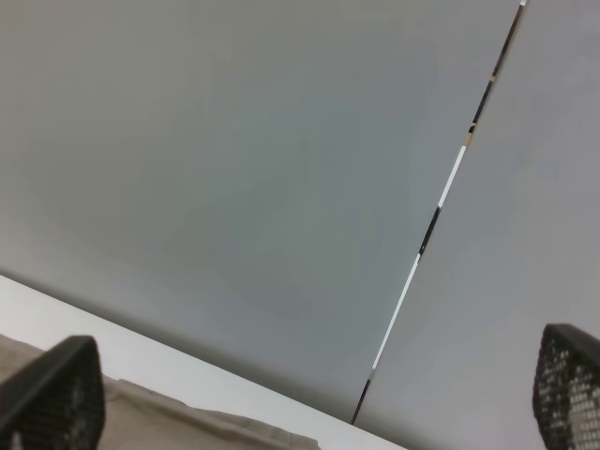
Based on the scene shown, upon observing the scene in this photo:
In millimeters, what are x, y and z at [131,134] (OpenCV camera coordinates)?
(-137, -78, 469)

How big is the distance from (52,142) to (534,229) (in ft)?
1.311

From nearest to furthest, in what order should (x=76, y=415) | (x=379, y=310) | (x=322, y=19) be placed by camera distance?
1. (x=76, y=415)
2. (x=322, y=19)
3. (x=379, y=310)

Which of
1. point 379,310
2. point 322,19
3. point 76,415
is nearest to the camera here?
point 76,415

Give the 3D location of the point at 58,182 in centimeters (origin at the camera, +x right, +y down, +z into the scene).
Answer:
(-21.4, -4.2, 51.0)

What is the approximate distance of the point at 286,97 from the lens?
16.43 inches

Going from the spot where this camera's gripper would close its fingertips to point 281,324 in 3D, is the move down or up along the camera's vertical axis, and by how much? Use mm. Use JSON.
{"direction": "down", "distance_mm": 54}

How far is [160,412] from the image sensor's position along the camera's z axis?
0.467 meters

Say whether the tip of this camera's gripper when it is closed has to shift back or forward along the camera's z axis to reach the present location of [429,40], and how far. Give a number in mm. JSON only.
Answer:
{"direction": "forward", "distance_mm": 256}

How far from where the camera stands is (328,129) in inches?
16.42

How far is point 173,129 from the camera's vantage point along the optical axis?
45.5 centimetres

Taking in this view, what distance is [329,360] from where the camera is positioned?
0.496 metres

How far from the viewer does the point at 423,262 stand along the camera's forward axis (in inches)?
17.19

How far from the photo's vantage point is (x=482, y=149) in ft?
1.291

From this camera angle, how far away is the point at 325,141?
0.421 meters

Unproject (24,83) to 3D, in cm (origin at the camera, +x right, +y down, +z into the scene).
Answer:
(-22.9, -12.2, 47.9)

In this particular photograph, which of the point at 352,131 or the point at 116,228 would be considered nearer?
the point at 352,131

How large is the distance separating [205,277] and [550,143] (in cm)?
29.6

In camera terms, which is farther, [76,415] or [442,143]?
[442,143]

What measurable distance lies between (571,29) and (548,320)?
20.7 cm

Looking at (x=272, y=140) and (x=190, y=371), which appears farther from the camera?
(x=190, y=371)

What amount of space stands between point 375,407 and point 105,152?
1.056 ft

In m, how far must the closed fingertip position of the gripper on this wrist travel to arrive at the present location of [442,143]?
0.308

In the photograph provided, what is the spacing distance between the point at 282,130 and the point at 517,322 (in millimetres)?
231

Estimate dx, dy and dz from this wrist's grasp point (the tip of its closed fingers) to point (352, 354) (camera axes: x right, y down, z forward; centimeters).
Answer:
(4.2, 7.8, 36.6)

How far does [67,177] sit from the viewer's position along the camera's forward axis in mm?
505

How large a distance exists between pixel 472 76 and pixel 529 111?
0.144 ft
